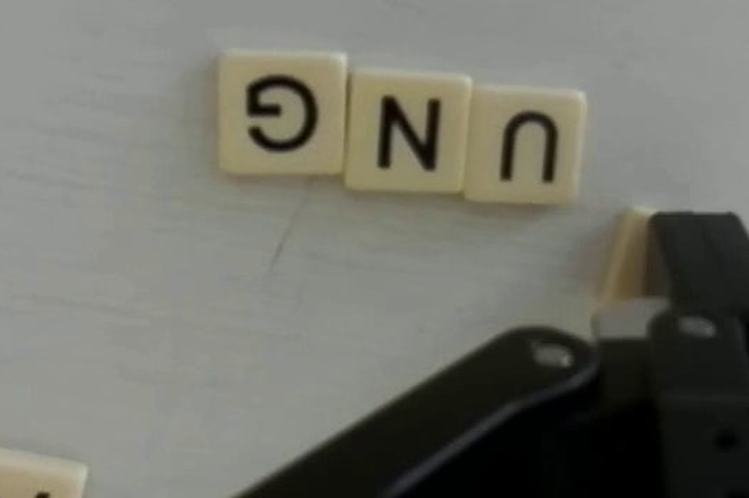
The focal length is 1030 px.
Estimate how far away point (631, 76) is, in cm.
17.0
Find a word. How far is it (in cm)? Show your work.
Position in the image: (413, 132)
Opposite edges: (219, 105), (581, 152)
Span in the image = sqrt((581 - 219)^2 + (152 - 105)^2) = 365 px
Actual span: about 5.7 cm
Depth = focal length * actual span / span in the image = 1030 * 5.7 / 365 = 16.1 cm
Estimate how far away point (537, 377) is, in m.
0.12
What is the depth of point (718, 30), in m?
0.17
